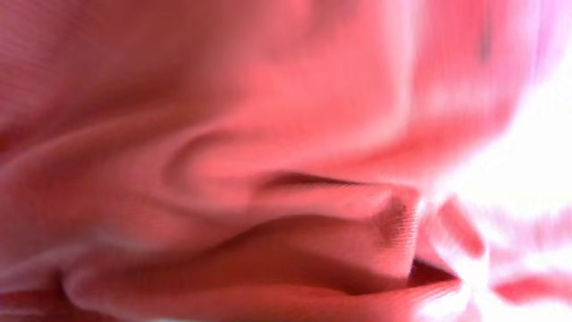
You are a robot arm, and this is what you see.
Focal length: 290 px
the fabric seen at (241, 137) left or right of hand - Left.
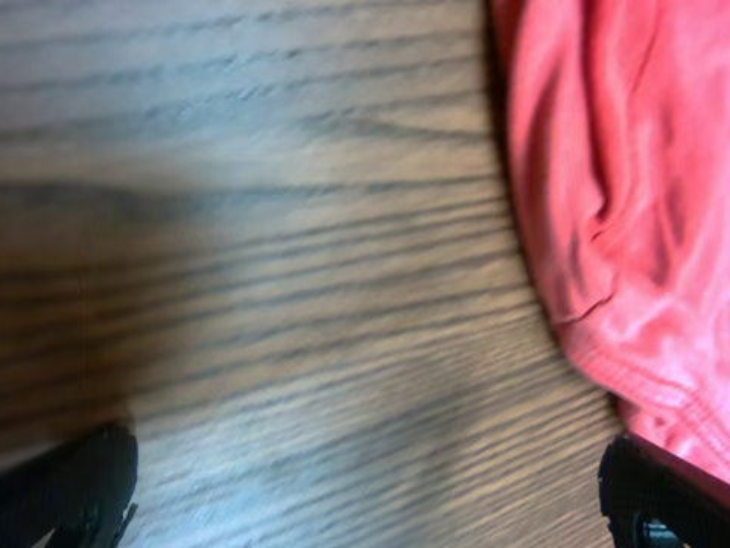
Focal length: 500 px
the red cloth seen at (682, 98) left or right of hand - Right.
